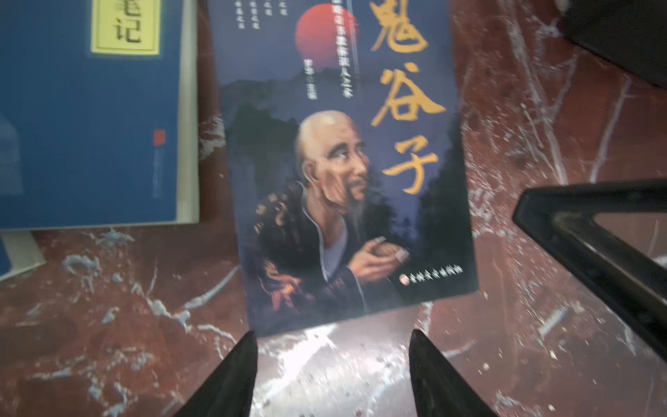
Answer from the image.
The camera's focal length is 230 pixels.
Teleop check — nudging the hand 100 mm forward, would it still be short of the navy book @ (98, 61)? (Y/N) N
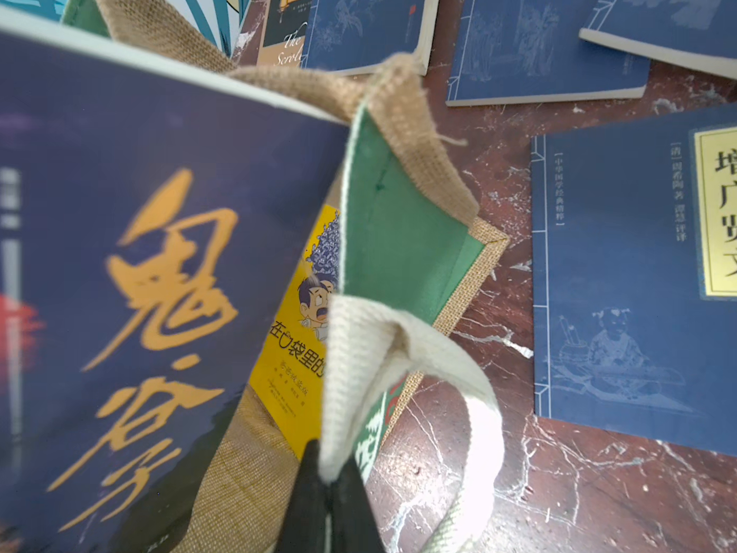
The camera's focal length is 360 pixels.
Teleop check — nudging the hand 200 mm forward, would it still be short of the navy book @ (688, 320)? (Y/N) N
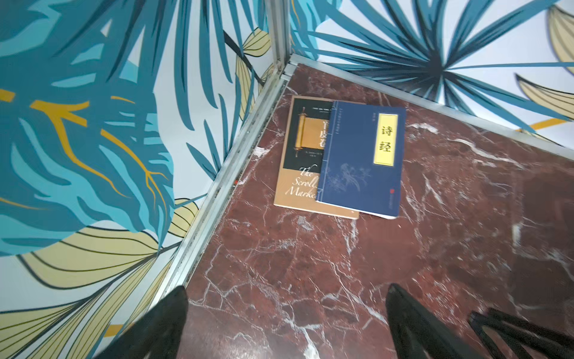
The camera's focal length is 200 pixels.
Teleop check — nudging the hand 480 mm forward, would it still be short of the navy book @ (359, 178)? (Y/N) N
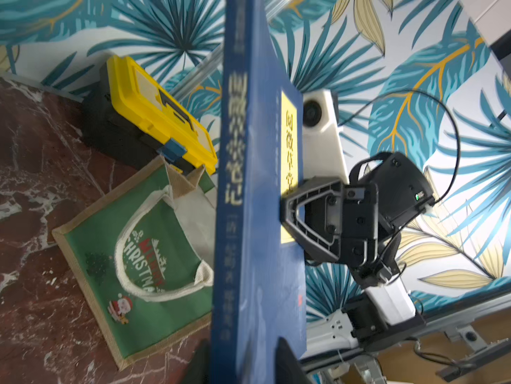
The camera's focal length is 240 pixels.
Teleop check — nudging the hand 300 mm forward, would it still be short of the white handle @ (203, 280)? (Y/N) N
